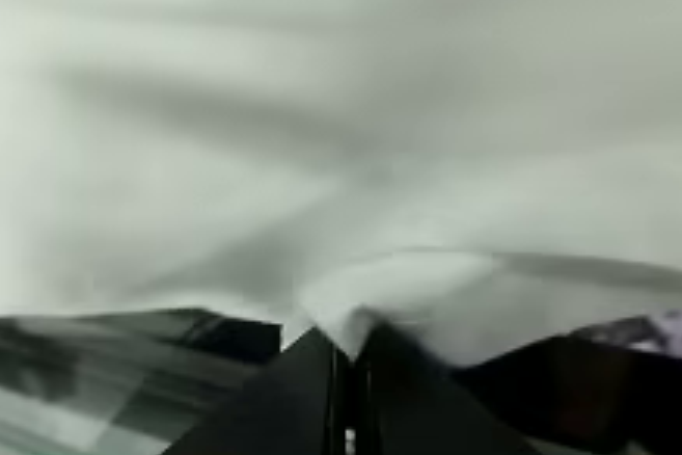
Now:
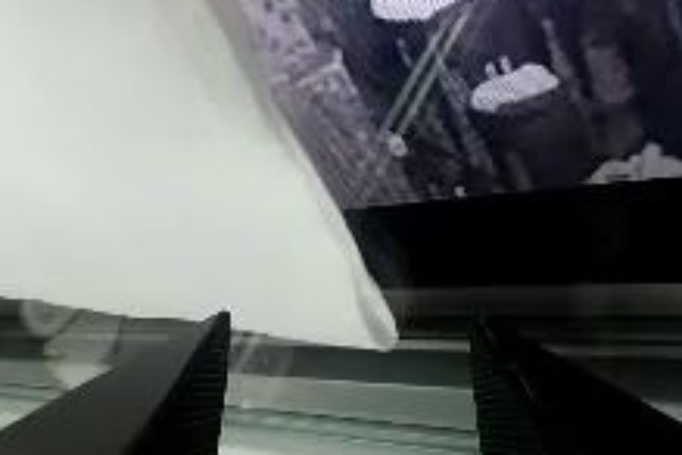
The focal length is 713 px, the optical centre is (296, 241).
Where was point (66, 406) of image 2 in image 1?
on the gripper
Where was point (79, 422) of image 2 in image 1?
on the gripper
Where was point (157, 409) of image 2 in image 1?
on the gripper
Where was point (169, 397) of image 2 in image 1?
on the gripper
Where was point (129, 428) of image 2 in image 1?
on the gripper
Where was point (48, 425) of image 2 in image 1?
on the gripper
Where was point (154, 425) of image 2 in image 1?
on the gripper
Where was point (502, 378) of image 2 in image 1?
on the gripper
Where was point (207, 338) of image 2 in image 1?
on the gripper
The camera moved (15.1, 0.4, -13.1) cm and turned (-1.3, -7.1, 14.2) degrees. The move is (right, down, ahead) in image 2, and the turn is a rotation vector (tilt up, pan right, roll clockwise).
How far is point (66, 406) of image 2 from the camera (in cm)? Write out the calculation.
Same point in image 1: it moves with the camera, so can't triangulate
Depth ≈ 11.9 cm
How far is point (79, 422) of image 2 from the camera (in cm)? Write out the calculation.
Same point in image 1: it moves with the camera, so can't triangulate
Depth ≈ 11.3 cm
